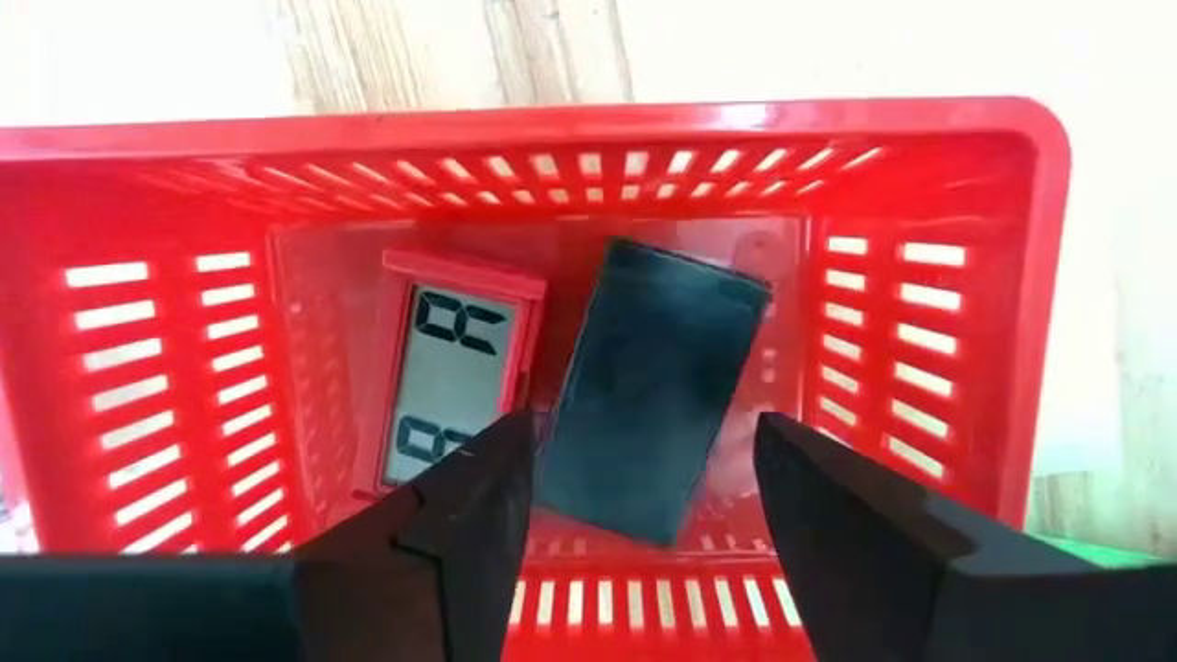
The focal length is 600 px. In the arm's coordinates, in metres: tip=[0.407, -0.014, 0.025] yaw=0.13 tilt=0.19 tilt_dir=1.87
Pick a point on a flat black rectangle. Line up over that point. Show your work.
Flat black rectangle: pixel (648, 388)
Where the gripper would land: (644, 410)
Gap right in the picture ≈ 0.001 m
Gap up in the picture ≈ 0.005 m
Picture right, in the arm's axes = (cos(yaw), sin(yaw)) = (cos(0.13), sin(0.13)) = (0.992, 0.130)
Picture up, in the arm's axes = (-sin(yaw), cos(yaw)) = (-0.130, 0.992)
Move = gap right * picture right + gap up * picture up = 0.001 * (0.992, 0.130) + 0.005 * (-0.130, 0.992) = (0.000, 0.005) m
Target = tip + move = (0.407, -0.014) + (0.000, 0.005) = (0.407, -0.009) m
Length of the move = sqrt(0.000^2 + 0.005^2) = 0.005 m
Already lined up (within 0.02 m)? 0.005 < 0.02, so yes
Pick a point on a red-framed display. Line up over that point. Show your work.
Red-framed display: pixel (445, 376)
Where the gripper would land: (644, 410)
Gap right in the picture ≈ -0.044 m
Gap up in the picture ≈ 0.006 m
Picture right, in the arm's axes = (cos(yaw), sin(yaw)) = (cos(0.13), sin(0.13)) = (0.992, 0.130)
Picture up, in the arm's axes = (-sin(yaw), cos(yaw)) = (-0.130, 0.992)
Move = gap right * picture right + gap up * picture up = -0.044 * (0.992, 0.130) + 0.006 * (-0.130, 0.992) = (-0.044, 0.000) m
Target = tip + move = (0.407, -0.014) + (-0.044, 0.000) = (0.363, -0.014) m
Length of the move = sqrt((-0.044)^2 + 0.000^2) = 0.044 m
Already lined up (within 0.02 m)? 0.044 >= 0.02, so no
